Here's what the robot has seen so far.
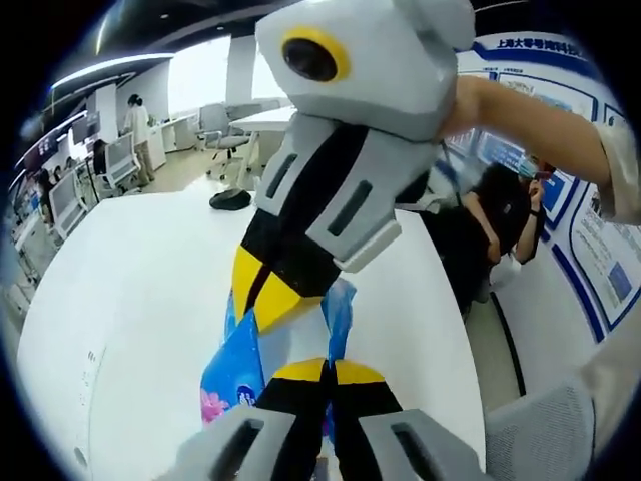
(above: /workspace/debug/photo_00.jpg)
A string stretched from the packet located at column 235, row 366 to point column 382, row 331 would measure 21.4 centimeters.
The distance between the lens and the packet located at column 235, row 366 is 9.8 centimeters.
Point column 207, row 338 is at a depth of 22.6 centimeters.
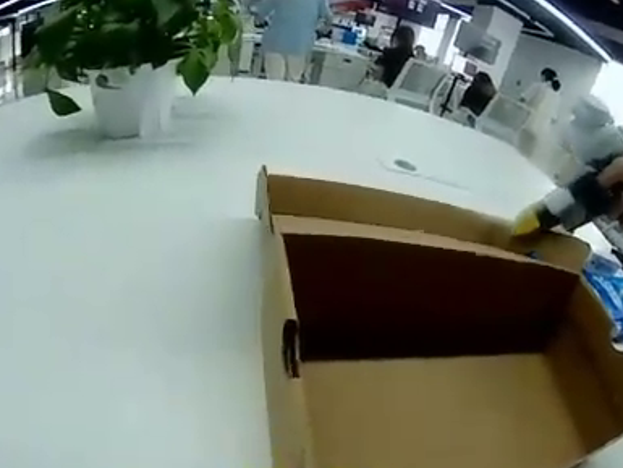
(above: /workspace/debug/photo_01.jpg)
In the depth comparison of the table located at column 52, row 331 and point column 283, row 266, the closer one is point column 283, row 266.
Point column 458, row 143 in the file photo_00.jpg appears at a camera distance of 176.6 centimeters.
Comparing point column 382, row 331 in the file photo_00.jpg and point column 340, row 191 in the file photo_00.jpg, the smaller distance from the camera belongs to point column 340, row 191 in the file photo_00.jpg.
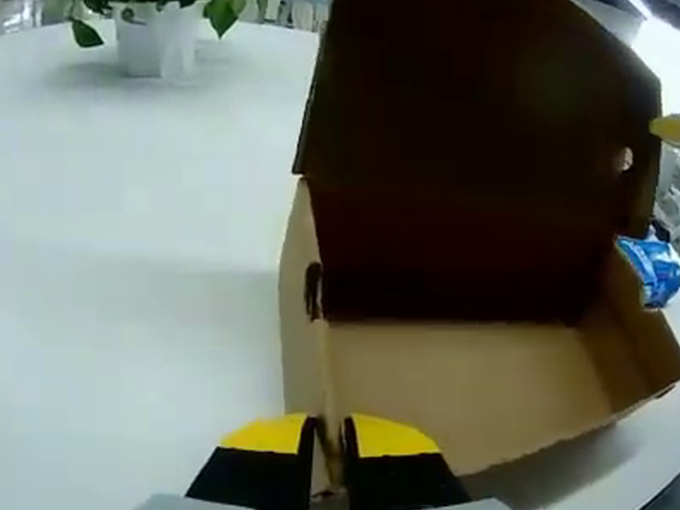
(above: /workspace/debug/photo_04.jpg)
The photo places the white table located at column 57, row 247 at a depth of 21.7 centimeters.
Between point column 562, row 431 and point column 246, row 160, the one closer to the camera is point column 562, row 431.
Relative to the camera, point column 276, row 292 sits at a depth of 24.9 centimeters.
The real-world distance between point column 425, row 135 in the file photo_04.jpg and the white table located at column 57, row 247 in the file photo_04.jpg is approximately 27.4 centimeters.
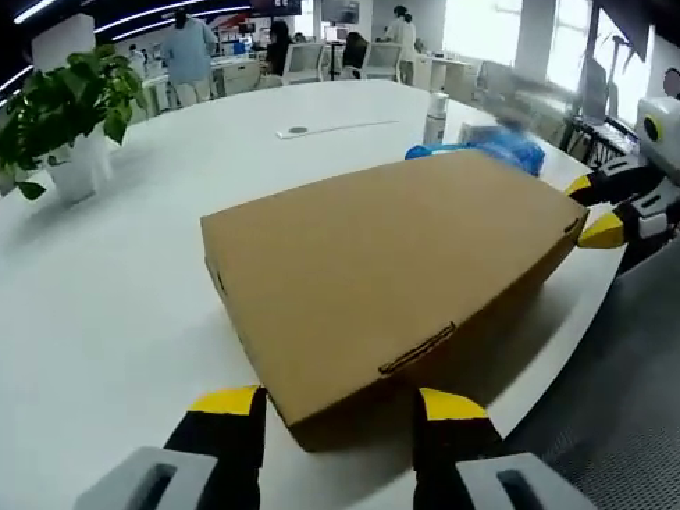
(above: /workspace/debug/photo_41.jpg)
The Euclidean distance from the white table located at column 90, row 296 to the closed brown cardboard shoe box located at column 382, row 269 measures 32.4 centimeters.
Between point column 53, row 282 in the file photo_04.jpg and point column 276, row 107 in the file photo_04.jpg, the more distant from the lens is point column 276, row 107 in the file photo_04.jpg.
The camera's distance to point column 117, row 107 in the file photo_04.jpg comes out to 38.1 centimeters.
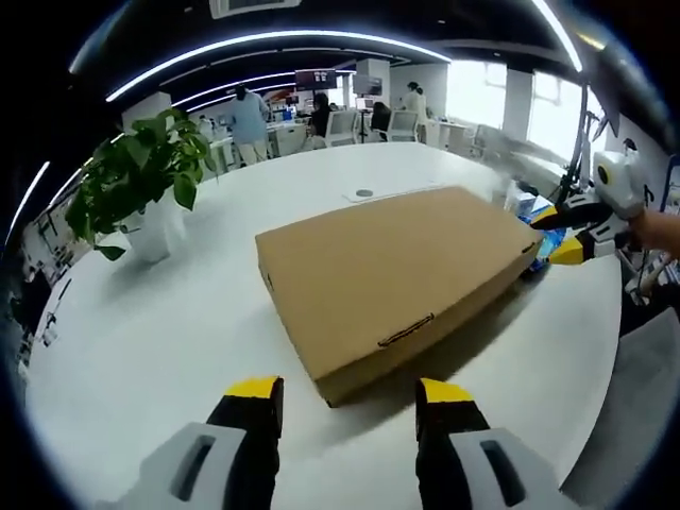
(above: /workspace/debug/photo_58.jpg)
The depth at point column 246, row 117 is 179.4 centimeters.
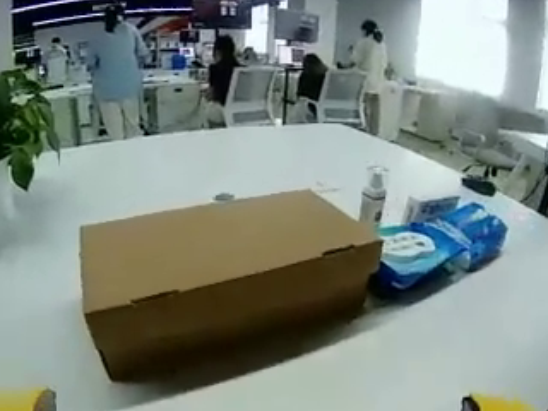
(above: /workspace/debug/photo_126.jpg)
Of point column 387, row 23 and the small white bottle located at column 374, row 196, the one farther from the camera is point column 387, row 23.
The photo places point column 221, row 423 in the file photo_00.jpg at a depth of 4.3 centimeters.
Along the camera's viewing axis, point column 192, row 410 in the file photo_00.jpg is 15.6 centimeters out.
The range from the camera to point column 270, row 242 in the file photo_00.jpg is 9.7 centimeters.
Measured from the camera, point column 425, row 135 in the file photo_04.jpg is 19.2 centimeters away.
